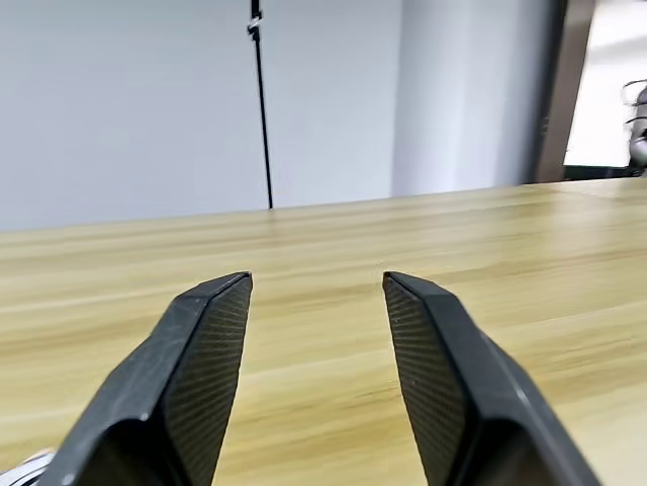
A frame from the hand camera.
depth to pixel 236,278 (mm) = 90
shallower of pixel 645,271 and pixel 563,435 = pixel 563,435
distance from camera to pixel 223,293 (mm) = 79
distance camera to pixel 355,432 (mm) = 192
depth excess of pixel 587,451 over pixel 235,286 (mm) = 84
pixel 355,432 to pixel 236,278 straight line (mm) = 151
